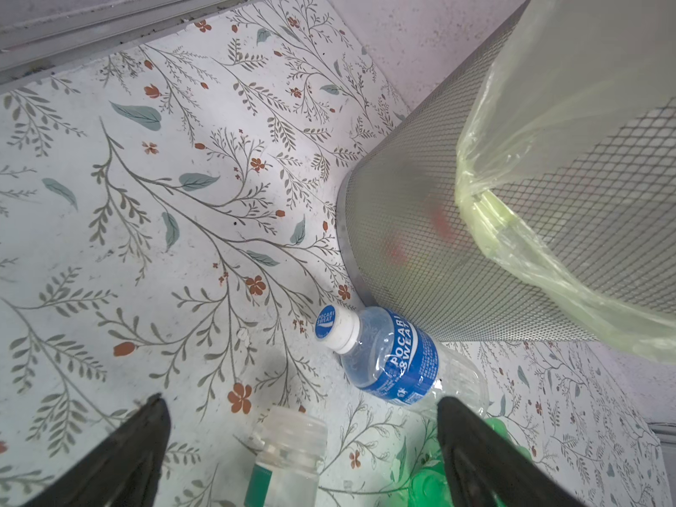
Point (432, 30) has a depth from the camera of 44.1 cm.
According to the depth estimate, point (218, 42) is 27.2 cm from the camera.
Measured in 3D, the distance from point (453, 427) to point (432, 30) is 51.8 cm.
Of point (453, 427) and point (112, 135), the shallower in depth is point (453, 427).
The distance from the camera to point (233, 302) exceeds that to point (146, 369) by 4.4 cm.
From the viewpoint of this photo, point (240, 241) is 22.2 cm away.
